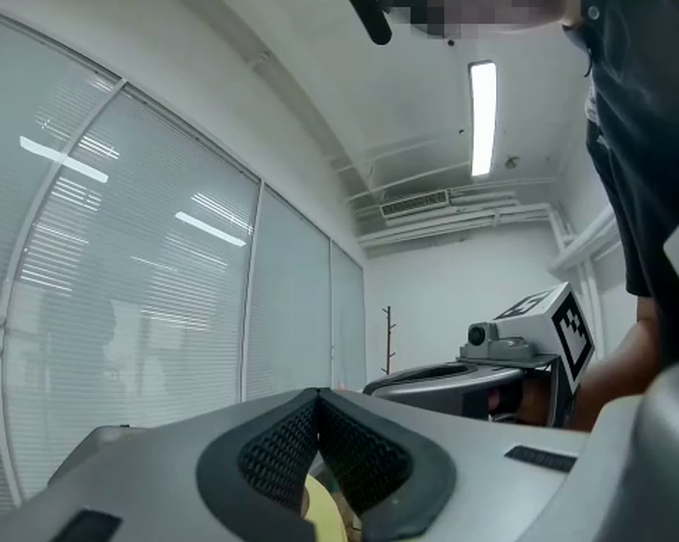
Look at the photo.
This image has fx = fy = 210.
Find how much deeper point x=449, y=337 is than point x=319, y=229 in this image.
0.42m
Estimate the camera's range to point x=367, y=170.
2.63m
Depth of point x=137, y=264 from the viewer?
0.65m
Compared to point x=146, y=181, how much farther from the lens is point x=406, y=194?
2.36m
Depth reading at point x=471, y=278?
2.72m
